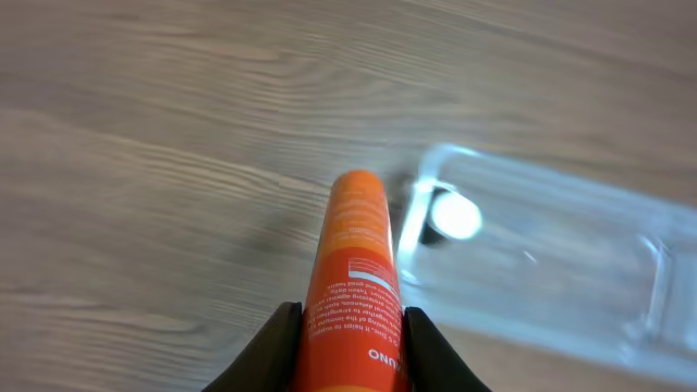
### How far does the point at (633, 101) lie from the point of view of this shot? I need it in cm.
around 39.2 centimeters

### How far does the point at (77, 152) lie from the point of view of this shot? I need it in cm.
around 34.3 centimeters

### How far does the point at (350, 323) lie from the point of view of this shot? I need it in cm.
around 8.1 centimeters

### How far does the point at (190, 56) lie from the point of view of this shot? I need it in cm.
around 35.7 centimeters

### How far does the point at (156, 89) lie from the point of view of this shot? I need it in cm.
around 35.2 centimeters

